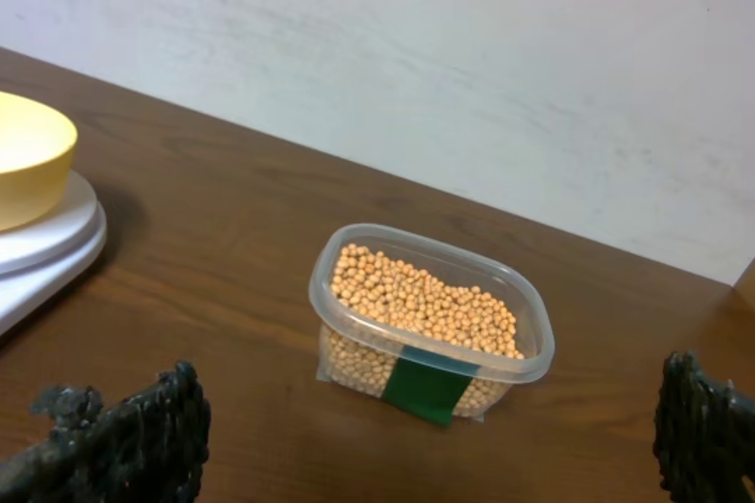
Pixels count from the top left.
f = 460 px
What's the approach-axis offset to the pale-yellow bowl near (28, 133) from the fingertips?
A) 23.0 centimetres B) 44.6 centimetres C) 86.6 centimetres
A) 23.0 centimetres
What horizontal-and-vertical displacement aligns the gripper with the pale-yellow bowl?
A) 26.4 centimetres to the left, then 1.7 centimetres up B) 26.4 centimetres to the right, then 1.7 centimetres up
A) 26.4 centimetres to the left, then 1.7 centimetres up
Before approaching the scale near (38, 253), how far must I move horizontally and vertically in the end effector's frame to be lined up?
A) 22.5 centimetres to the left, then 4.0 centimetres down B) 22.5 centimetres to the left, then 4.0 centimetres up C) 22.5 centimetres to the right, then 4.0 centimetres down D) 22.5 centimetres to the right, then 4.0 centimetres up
A) 22.5 centimetres to the left, then 4.0 centimetres down
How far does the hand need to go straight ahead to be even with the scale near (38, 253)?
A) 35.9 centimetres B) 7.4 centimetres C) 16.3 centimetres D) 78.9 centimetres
C) 16.3 centimetres
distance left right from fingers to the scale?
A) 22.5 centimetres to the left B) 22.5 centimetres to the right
A) 22.5 centimetres to the left
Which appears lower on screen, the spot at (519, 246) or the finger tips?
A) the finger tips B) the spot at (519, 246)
A) the finger tips
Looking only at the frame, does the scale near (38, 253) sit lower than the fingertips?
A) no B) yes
A) no
